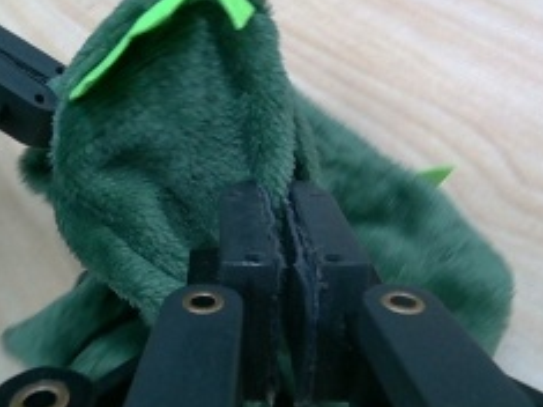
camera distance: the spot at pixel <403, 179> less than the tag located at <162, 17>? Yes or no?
no
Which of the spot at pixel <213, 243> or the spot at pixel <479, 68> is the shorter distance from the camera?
The spot at pixel <213, 243> is the nearer one.
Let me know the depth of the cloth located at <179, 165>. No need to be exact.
Depth: 125 millimeters.
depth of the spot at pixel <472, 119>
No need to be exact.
It's 224 millimeters away.
